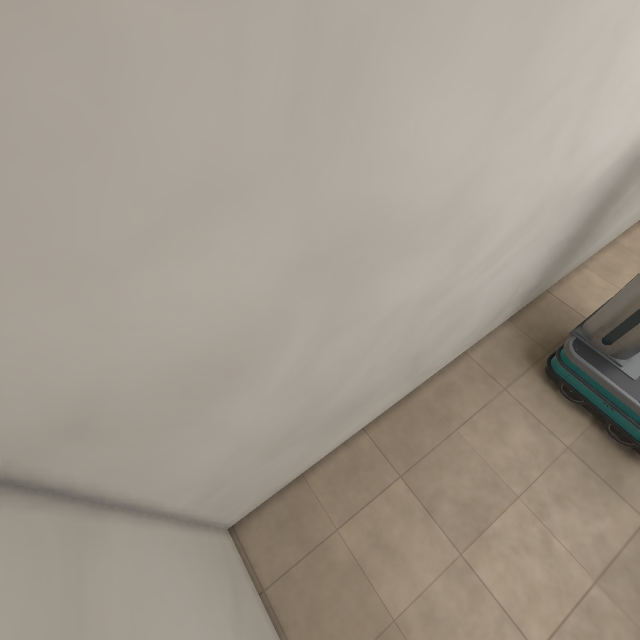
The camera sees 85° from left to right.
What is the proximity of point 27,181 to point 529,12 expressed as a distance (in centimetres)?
56.0

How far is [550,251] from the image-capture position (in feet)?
4.481

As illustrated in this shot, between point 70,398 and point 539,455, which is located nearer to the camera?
point 70,398

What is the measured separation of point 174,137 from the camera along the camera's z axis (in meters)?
0.283

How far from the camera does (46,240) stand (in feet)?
0.917

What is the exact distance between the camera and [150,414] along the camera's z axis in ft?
1.737

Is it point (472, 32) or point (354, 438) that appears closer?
point (472, 32)

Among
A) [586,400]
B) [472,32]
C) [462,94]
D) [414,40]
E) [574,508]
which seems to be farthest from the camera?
[586,400]

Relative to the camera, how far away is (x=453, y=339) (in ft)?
4.677

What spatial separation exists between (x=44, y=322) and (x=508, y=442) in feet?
5.549

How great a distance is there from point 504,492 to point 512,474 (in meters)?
0.085

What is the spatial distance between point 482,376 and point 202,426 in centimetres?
144.6

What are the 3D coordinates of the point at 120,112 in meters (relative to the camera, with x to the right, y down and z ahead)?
(-0.143, -0.149, 0.251)

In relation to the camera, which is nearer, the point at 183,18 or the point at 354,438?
the point at 183,18

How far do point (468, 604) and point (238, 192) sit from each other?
1.544 meters

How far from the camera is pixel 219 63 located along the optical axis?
26.6 cm

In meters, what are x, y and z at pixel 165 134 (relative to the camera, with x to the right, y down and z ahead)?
(-0.123, -0.147, 0.278)

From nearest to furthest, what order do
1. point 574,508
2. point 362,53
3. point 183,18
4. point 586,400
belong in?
1. point 183,18
2. point 362,53
3. point 574,508
4. point 586,400

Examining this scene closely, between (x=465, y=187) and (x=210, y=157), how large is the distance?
1.575 feet

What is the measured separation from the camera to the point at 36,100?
8.69 inches

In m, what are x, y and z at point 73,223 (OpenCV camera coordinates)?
(-0.199, -0.078, 0.283)

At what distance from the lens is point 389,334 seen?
3.021 feet

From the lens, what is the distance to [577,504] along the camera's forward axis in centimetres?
138.0
